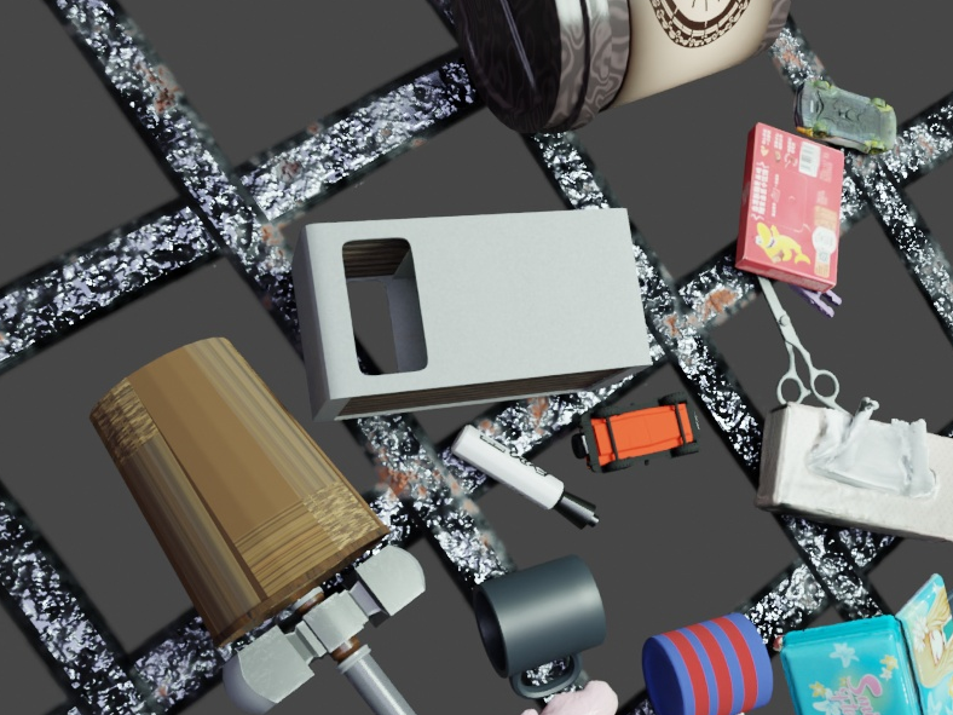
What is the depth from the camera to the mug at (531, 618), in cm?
82.3
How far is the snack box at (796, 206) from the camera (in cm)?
95.9
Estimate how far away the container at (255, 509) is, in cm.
73.1
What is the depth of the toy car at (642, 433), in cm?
87.5
